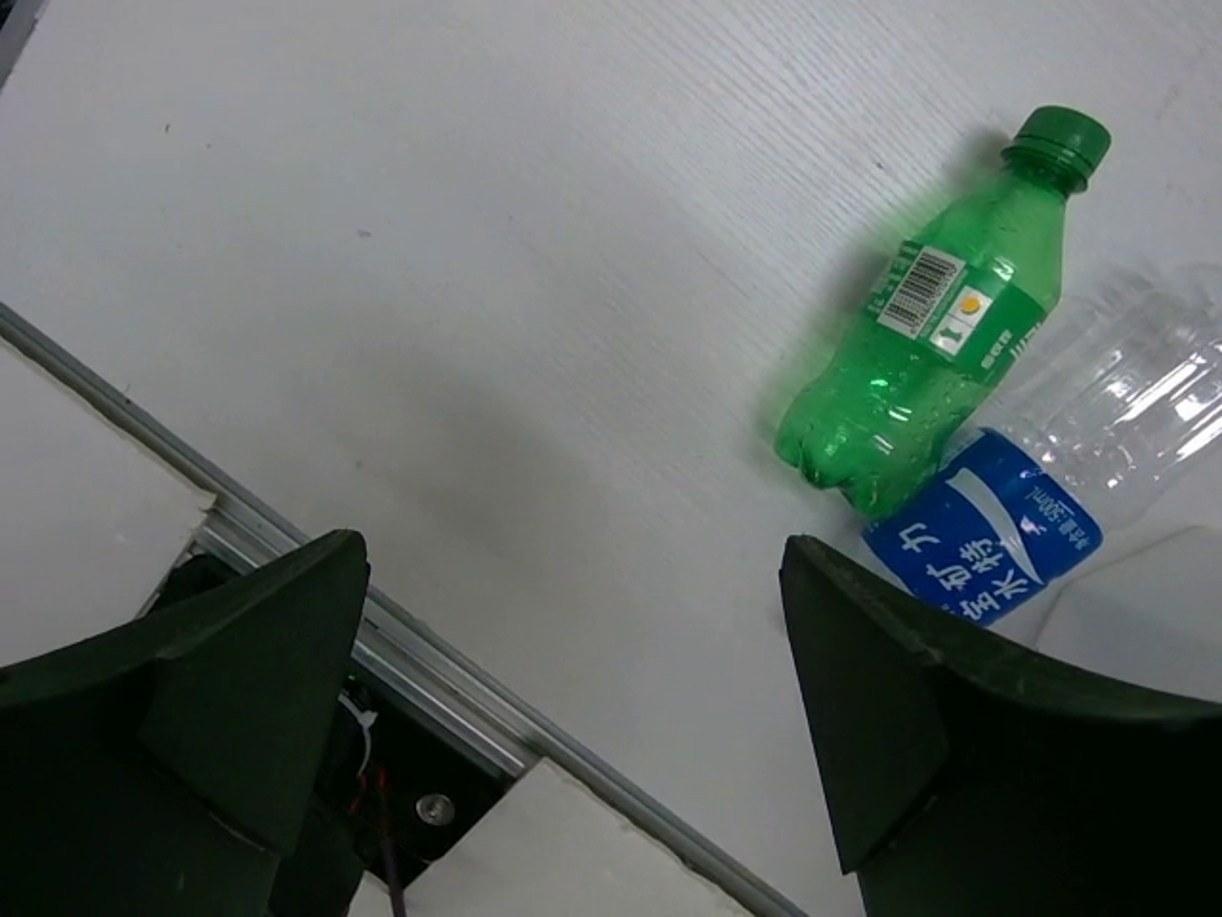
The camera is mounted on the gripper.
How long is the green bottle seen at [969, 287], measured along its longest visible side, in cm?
15.6
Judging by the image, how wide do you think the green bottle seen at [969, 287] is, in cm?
5.6
